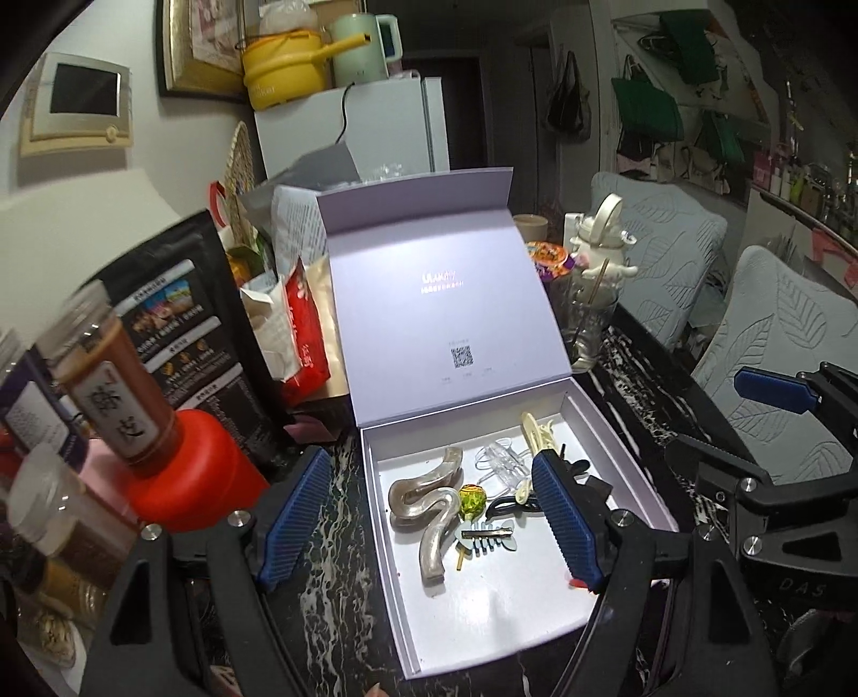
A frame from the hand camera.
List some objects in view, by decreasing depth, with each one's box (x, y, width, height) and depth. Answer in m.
- drinking glass: [549, 275, 69, 98], 0.376 m
- lavender gift box: [318, 169, 358, 509], 0.323 m
- clear plastic hair clip: [475, 439, 54, 60], 0.318 m
- black hair clip: [485, 493, 57, 27], 0.273 m
- green wrapped lollipop: [456, 484, 31, 86], 0.265 m
- black food pouch: [94, 211, 199, 255], 0.206 m
- red plastic container: [127, 410, 142, 122], 0.165 m

